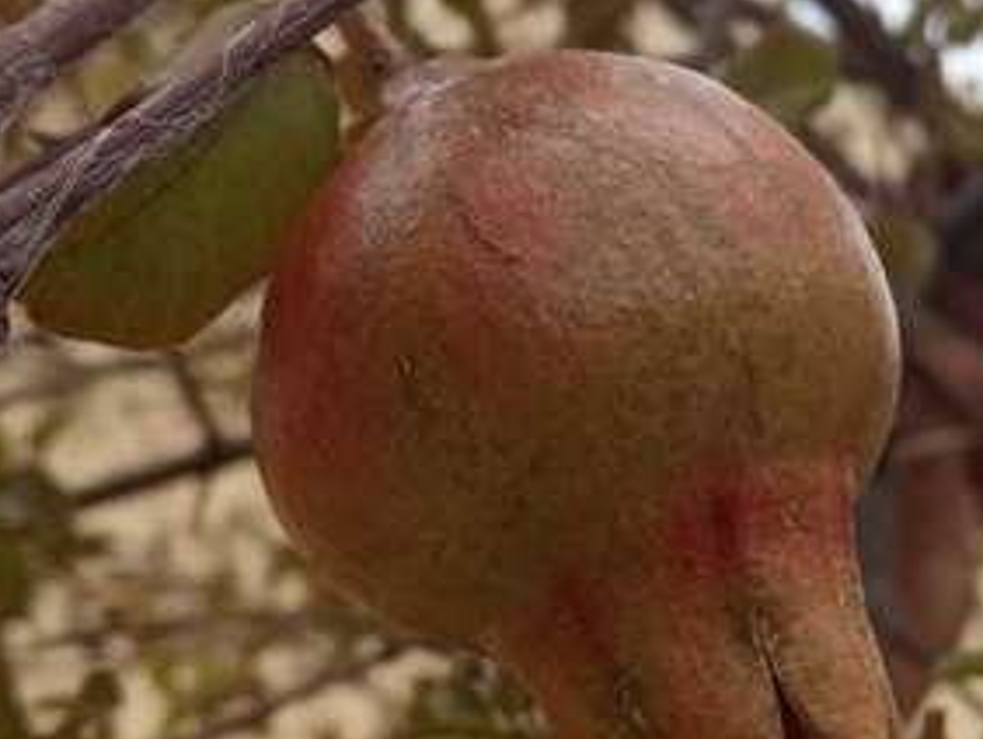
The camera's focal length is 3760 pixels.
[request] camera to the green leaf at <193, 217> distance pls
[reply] About 34.9 centimeters.
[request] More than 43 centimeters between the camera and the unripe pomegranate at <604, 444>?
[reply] Nope.
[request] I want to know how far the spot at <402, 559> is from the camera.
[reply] About 34.6 centimeters.
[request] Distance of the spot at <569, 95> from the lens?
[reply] About 34.9 centimeters.
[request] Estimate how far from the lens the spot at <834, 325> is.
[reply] About 34.6 centimeters.
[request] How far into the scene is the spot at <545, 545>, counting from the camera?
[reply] About 34.2 centimeters.
